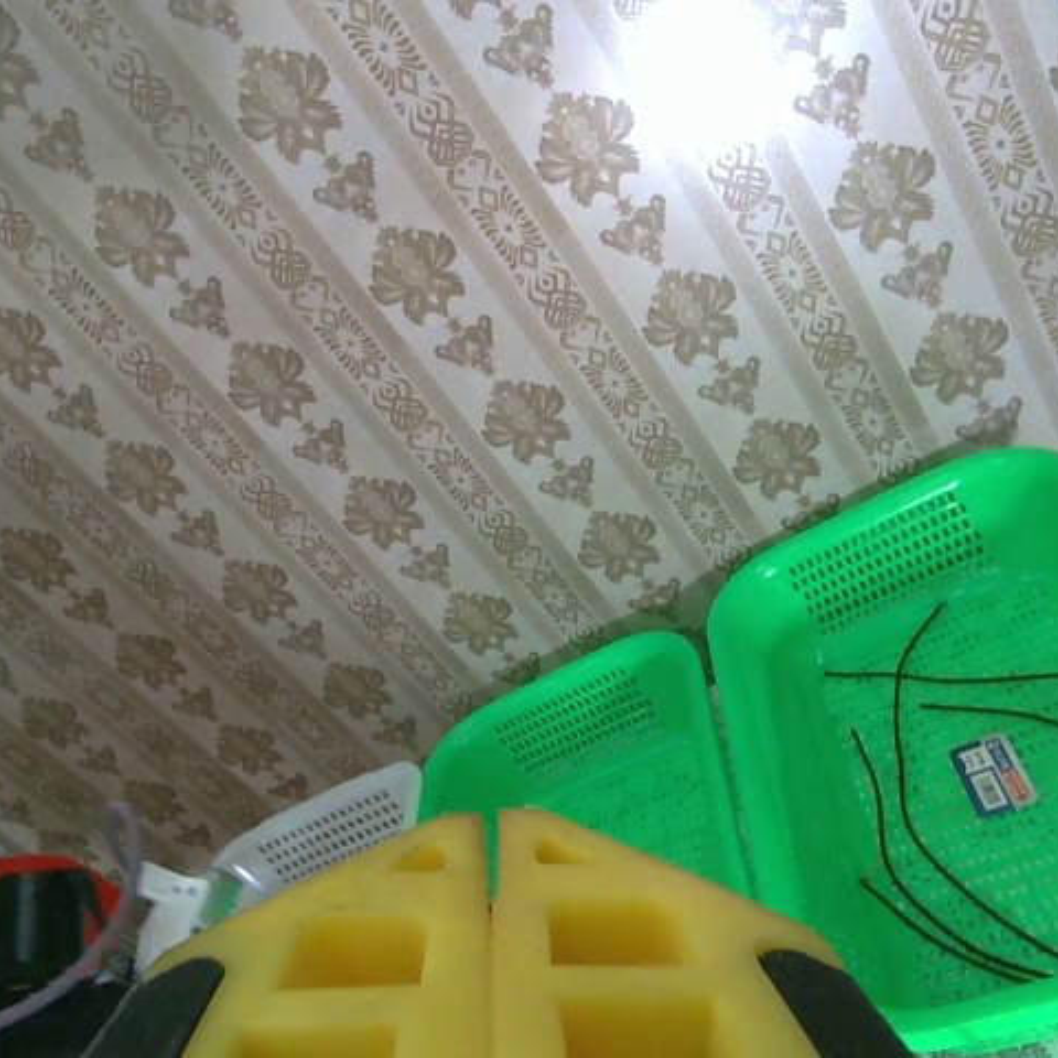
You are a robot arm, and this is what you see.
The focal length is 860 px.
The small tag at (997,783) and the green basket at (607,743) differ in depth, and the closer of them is the small tag.
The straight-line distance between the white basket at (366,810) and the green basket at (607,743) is 22.5 cm.
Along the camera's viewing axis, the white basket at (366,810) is 77.7 cm out.
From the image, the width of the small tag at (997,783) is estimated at 3.7 cm.
